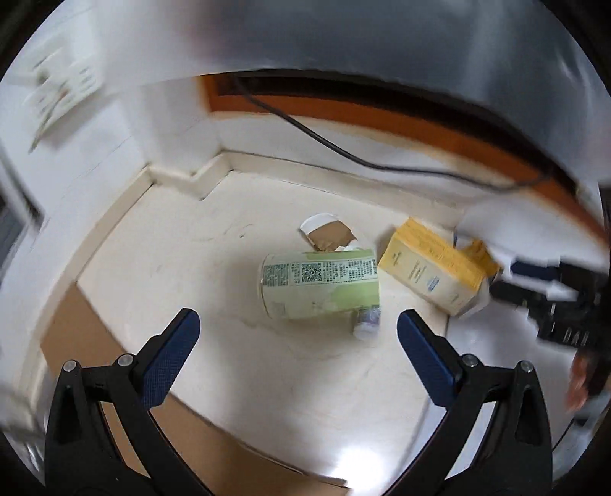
<question>From where the camera stands, is the spot at pixel (264, 366) or the spot at pixel (193, 334) closer?
(1) the spot at pixel (264, 366)
(2) the spot at pixel (193, 334)</question>
<answer>(2)</answer>
<question>Tell me: the spot at pixel (219, 253) or the spot at pixel (166, 70), which is nearer the camera?
(1) the spot at pixel (166, 70)
(2) the spot at pixel (219, 253)</question>
<answer>(1)</answer>
<question>How far is the spot at pixel (475, 130) from where the picture was taken?
(1) 44.7 cm
(2) 20.0 cm
(3) 13.4 cm
(4) 29.9 cm</question>
<answer>(2)</answer>
<question>Tell me how far into the scene the spot at pixel (144, 287) sits, measured from the camera.
(1) 83.3 cm
(2) 27.6 cm
(3) 15.9 cm
(4) 47.9 cm</question>
<answer>(2)</answer>
<question>how far between the spot at pixel (475, 130) and the spot at pixel (144, 287)
(1) 76.3 cm
(2) 122.7 cm
(3) 197.3 cm
(4) 47.5 cm</question>
<answer>(4)</answer>
<question>what's the real distance the spot at pixel (193, 334) to the spot at pixel (219, 253)
(1) 21.2 cm
(2) 88.5 cm
(3) 43.3 cm</question>
<answer>(1)</answer>
<question>Give me the depth of the spot at pixel (262, 252).
(1) 44.7 cm
(2) 30.1 cm
(3) 66.4 cm
(4) 98.7 cm</question>
<answer>(2)</answer>
